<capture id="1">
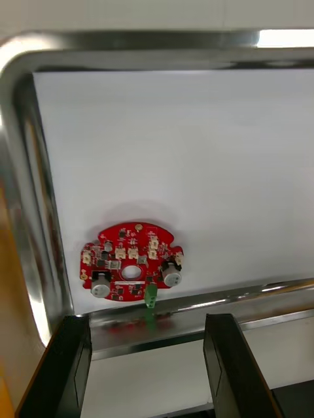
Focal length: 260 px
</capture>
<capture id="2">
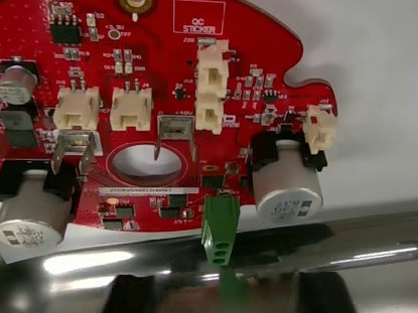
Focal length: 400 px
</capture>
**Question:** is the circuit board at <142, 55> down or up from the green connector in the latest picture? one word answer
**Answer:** up

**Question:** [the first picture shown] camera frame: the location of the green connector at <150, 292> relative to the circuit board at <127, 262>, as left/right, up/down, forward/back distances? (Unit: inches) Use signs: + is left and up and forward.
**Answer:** [-0.8, -1.2, 0.4]

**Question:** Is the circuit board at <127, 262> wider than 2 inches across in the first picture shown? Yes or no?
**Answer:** Yes.

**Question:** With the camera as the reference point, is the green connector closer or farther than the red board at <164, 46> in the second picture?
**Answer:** farther

